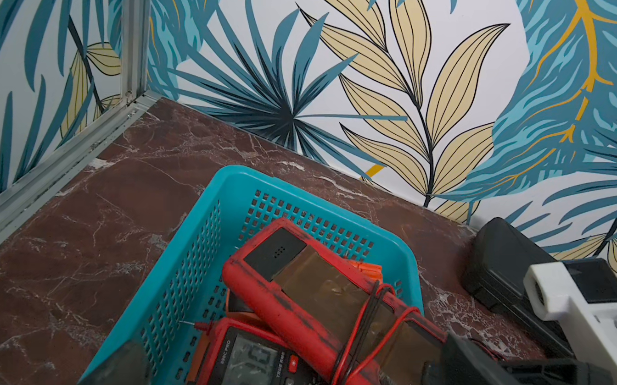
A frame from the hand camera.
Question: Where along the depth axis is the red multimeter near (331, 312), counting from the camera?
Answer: Roughly 25.2cm.

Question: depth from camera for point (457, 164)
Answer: Roughly 65.4cm.

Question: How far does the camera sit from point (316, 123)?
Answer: Roughly 62.5cm.

